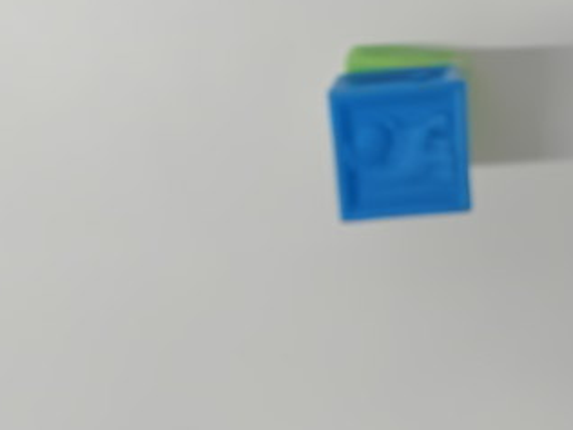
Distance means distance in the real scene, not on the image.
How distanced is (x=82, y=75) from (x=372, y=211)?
0.183m

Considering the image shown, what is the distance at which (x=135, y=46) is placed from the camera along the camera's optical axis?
46.6 cm

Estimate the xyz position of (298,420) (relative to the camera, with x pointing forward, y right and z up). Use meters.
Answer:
(0.508, 0.006, -0.113)

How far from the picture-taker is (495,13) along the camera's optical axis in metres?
0.439

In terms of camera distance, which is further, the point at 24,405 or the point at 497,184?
the point at 24,405

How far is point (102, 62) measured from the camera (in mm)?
470

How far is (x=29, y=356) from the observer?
51.7 cm

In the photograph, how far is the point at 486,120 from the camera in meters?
0.452

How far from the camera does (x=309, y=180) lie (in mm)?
472

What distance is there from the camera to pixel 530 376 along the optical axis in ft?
1.587

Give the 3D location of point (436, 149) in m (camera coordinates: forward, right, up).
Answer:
(0.360, 0.059, 0.026)

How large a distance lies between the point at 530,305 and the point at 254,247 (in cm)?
14.9

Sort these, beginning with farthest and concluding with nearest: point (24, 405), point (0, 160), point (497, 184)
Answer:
1. point (24, 405)
2. point (0, 160)
3. point (497, 184)

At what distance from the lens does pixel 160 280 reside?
0.496 m

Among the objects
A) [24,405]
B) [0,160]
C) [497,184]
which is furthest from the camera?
[24,405]

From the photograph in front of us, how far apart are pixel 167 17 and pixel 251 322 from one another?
0.162 metres

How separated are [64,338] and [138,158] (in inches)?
4.29

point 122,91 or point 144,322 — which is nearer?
point 122,91

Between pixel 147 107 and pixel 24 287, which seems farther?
pixel 24 287

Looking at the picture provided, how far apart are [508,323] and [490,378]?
0.033m

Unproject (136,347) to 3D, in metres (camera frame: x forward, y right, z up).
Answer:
(0.508, -0.080, -0.072)

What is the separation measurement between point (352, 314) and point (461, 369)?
0.218 feet

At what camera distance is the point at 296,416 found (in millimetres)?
507
